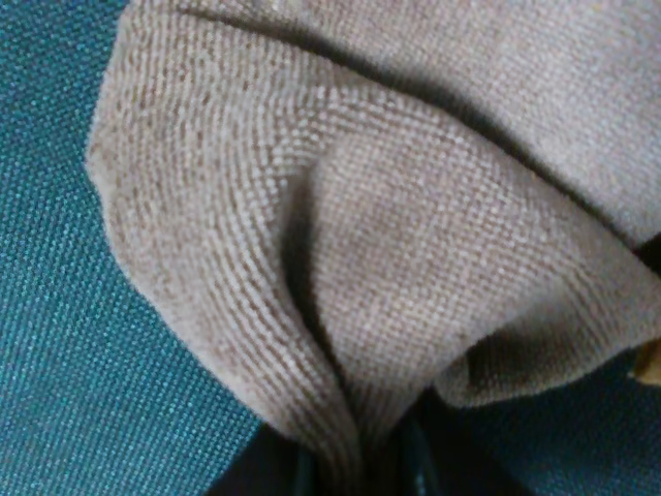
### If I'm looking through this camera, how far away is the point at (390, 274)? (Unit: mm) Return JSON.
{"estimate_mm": 86}

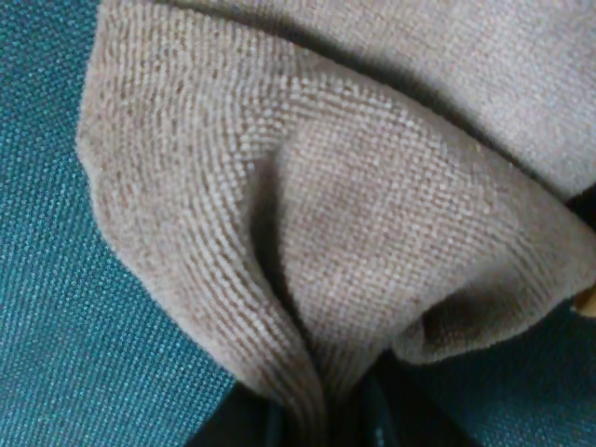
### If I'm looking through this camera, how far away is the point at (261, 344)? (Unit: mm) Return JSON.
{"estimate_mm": 82}

